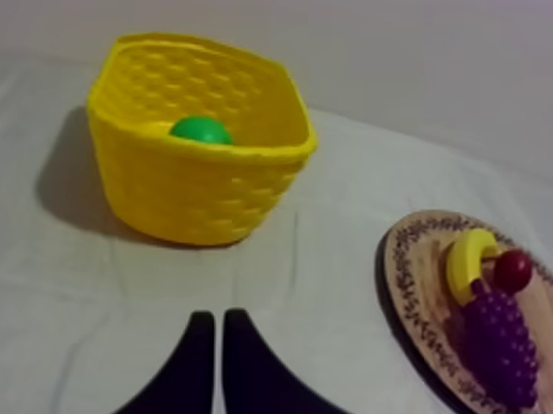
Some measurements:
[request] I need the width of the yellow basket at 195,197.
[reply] roughly 173 mm
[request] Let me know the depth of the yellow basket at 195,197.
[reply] roughly 359 mm
